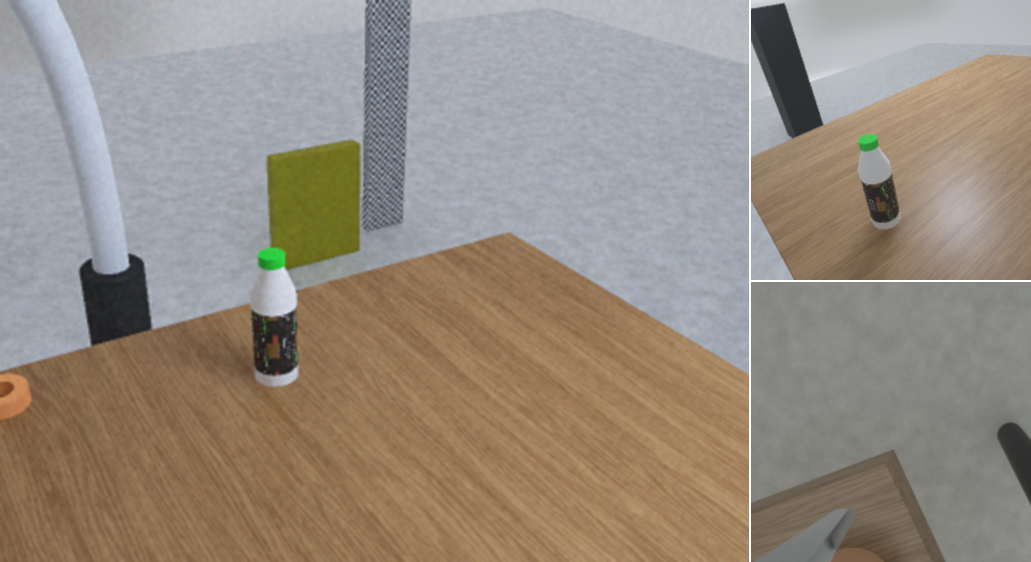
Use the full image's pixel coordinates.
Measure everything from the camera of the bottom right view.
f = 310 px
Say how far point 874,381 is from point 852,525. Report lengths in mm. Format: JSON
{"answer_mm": 834}
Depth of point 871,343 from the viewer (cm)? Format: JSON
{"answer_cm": 103.4}
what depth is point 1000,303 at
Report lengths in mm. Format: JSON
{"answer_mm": 925}
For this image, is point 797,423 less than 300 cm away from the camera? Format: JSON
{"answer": true}
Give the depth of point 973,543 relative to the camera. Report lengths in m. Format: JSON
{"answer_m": 1.133}
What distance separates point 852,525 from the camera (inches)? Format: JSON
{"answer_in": 10.1}
